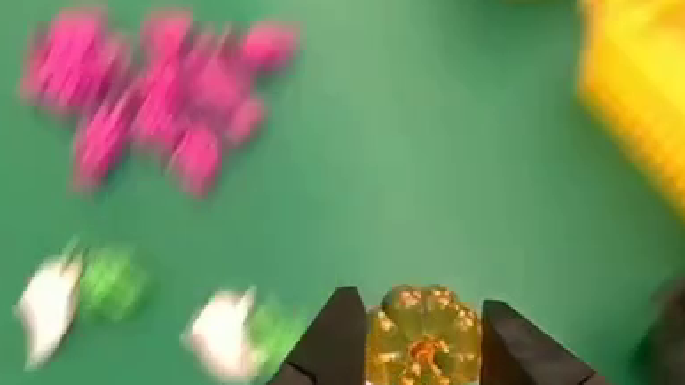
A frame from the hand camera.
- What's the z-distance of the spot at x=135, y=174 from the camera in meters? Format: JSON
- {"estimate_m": 0.251}
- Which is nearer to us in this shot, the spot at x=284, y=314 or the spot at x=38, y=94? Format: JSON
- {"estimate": "spot at x=284, y=314"}
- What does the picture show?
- A dark gripper holds a small, ribbed, pumpkin-like object over a green surface with blurry pink pieces, white and green items, and a yellow object at the right.
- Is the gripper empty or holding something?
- The gripper is holding a small object between its jaws.
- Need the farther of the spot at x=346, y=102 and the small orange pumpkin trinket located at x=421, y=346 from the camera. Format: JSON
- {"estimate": "spot at x=346, y=102"}
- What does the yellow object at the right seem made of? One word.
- Plastic
